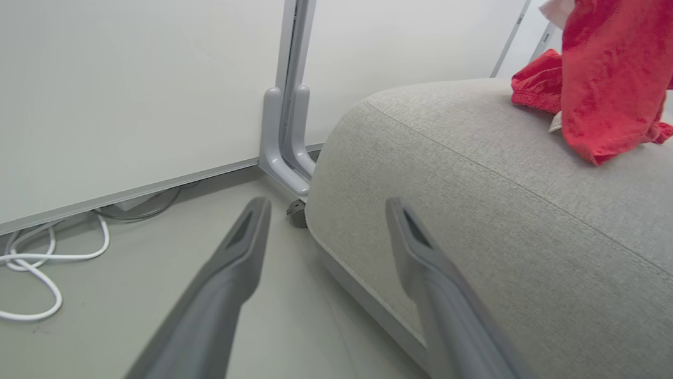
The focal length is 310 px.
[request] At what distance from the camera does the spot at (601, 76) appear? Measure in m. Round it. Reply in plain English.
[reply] Depth: 0.30 m.
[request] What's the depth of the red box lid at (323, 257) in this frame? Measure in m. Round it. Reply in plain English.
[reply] I don't see any red box lid in this image.
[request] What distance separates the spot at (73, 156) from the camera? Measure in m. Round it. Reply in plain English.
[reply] Roughly 0.45 m from the viewpoint.
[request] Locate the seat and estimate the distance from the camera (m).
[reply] (503, 232), 0.28 m
